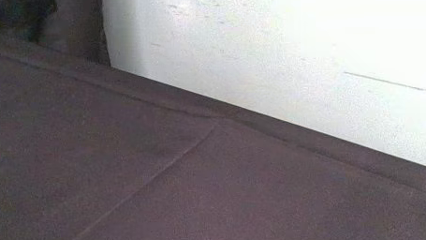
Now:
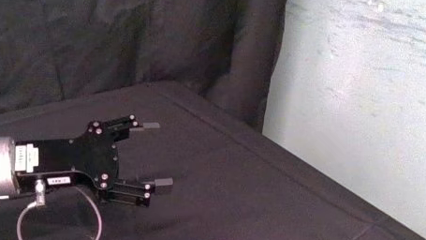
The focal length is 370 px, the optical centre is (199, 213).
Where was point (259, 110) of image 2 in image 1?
[102, 46]
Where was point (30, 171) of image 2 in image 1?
out of view
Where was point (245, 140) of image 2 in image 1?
[74, 70]
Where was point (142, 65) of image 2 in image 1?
out of view
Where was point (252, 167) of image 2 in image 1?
[80, 95]
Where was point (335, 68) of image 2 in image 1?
out of view
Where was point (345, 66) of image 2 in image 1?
out of view
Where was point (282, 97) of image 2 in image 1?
[131, 32]
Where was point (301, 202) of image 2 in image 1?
[139, 117]
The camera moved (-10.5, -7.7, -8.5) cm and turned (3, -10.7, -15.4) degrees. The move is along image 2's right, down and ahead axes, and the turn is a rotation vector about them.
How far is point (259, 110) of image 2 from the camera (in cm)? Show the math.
Same point in image 1: (102, 46)
Lens distortion: small
With the camera's turn undone = (102, 46) rotated by (-3, 10.7, 15.4) degrees = (217, 62)
Shift in y = 62 − 110 = -48 px
Pixels from centre = 62 − 213 = -151 px
Depth = (focal length × move down − pixels from centre × move ahead) / shift = (370 × (-7.7) − (-151) × (-8.5)) / (-48) = (-2849 − 1283.5) / (-48) = -4132.5 / (-48) = 86.1 cm
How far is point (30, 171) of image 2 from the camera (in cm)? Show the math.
Same point in image 1: out of view, so can't triangulate
Estimated depth ≈ 34.6 cm
